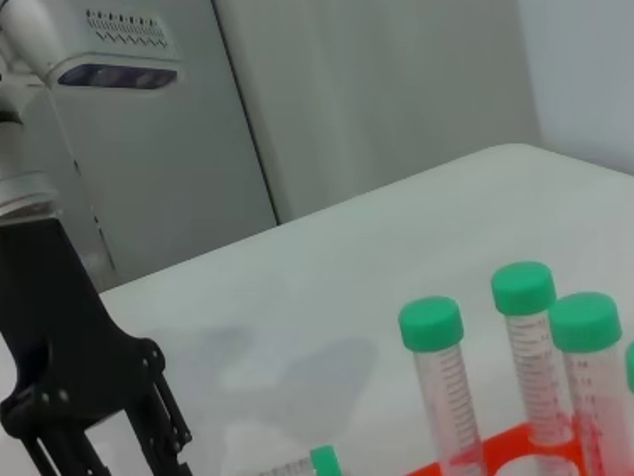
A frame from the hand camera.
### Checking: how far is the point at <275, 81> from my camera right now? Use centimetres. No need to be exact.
203 centimetres

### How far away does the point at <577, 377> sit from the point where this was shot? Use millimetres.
337 millimetres

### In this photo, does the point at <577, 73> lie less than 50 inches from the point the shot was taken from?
yes

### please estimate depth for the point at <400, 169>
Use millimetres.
1624 millimetres

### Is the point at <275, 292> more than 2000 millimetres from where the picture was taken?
no

